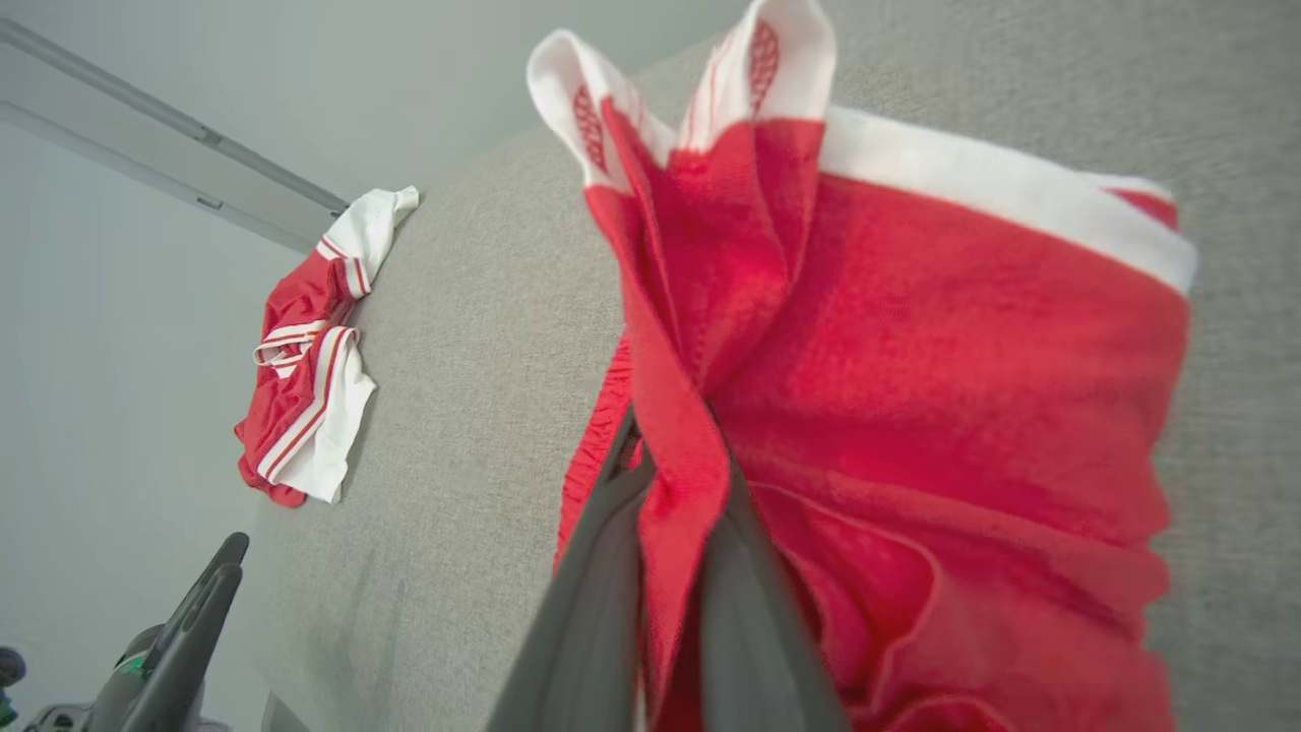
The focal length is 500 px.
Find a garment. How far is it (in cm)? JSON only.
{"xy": [296, 433], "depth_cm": 40.7}
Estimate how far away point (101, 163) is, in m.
0.762
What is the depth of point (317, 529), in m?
0.384
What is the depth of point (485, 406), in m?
0.303
